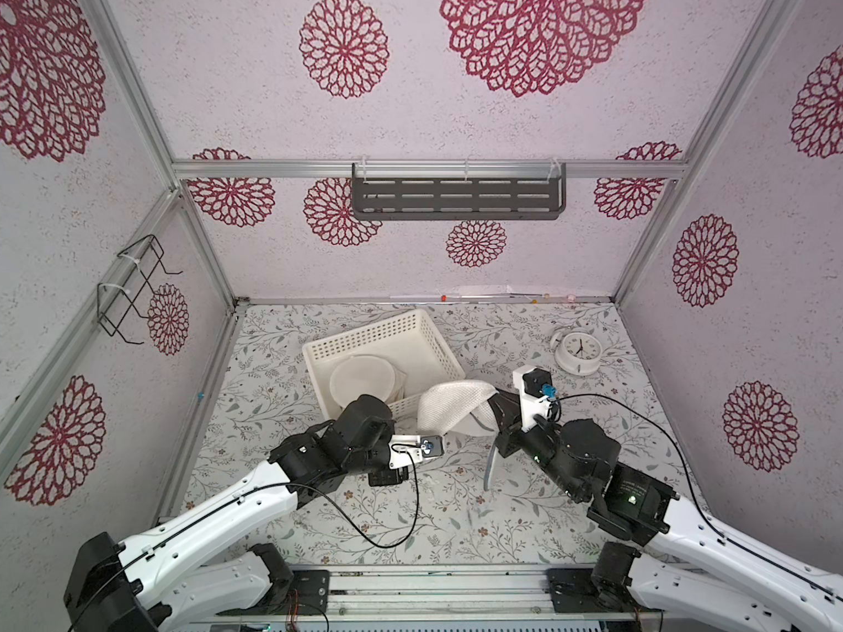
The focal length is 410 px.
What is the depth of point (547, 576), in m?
0.779
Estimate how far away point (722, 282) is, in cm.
88.5
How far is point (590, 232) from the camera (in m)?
1.127
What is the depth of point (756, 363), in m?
0.799
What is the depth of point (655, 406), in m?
1.012
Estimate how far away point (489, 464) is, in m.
0.694
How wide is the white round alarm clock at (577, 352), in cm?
11.7
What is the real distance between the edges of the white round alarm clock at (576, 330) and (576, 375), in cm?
12.6
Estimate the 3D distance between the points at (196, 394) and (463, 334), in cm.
73.8
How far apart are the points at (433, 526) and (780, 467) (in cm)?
64.9
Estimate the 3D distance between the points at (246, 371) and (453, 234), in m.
0.665
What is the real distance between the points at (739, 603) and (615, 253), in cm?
88.9
